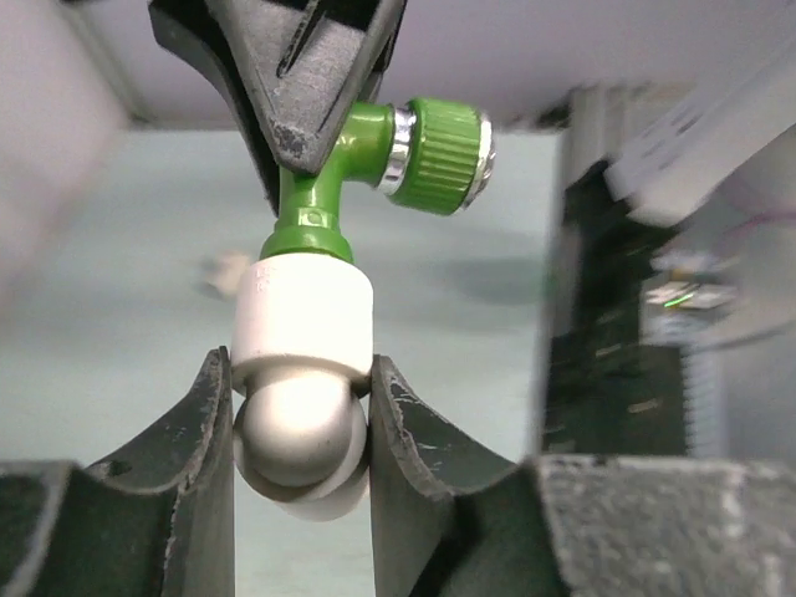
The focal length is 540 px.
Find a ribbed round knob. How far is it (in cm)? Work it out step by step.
Position in the image: (453, 139)
Opposite edges: (434, 213), (456, 104)
Span in pixels = √((456 − 434)² + (213 − 104)²) = 111 px
Actual span ≈ 3.8 cm
Distance from the camera = focal length × actual span / span in pixels = 540 × 3.8 / 111 = 18.5 cm
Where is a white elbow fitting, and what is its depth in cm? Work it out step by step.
Position in the image: (302, 341)
Opposite edges: (302, 254), (302, 516)
Span in pixels = 516 − 254 = 262 px
Actual span ≈ 6.3 cm
Distance from the camera = focal length × actual span / span in pixels = 540 × 6.3 / 262 = 13.0 cm
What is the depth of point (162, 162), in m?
0.869
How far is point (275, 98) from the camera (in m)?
0.165
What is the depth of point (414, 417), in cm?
9.7
